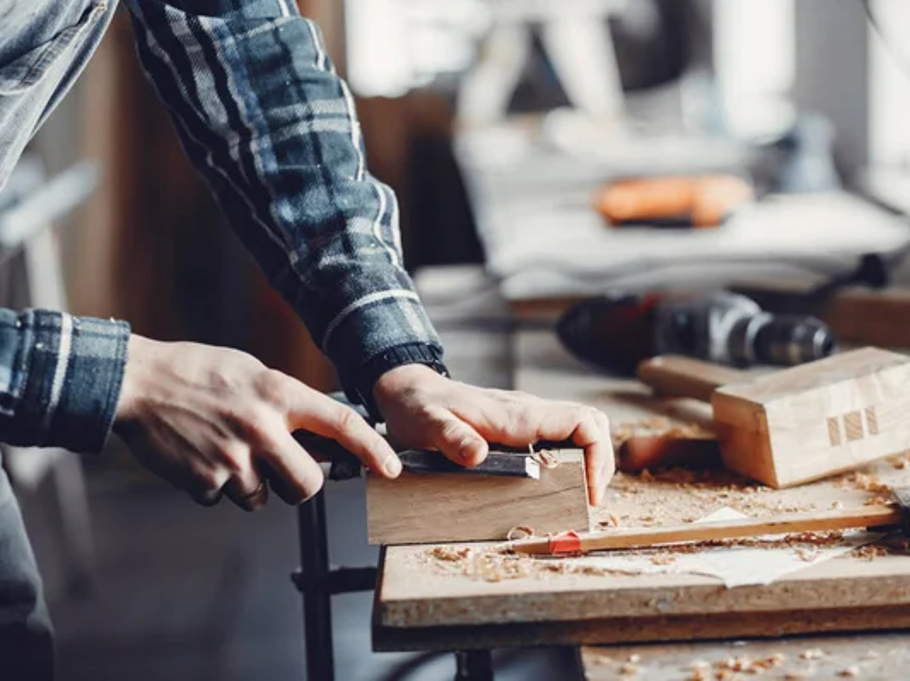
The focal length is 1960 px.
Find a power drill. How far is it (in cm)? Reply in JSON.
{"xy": [688, 330], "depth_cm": 191.5}
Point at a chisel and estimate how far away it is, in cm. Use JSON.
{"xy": [419, 461], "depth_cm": 140.1}
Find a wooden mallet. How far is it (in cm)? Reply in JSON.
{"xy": [806, 410], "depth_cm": 150.3}
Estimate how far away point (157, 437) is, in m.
1.379
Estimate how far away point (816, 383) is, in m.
1.520
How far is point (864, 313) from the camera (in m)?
2.063
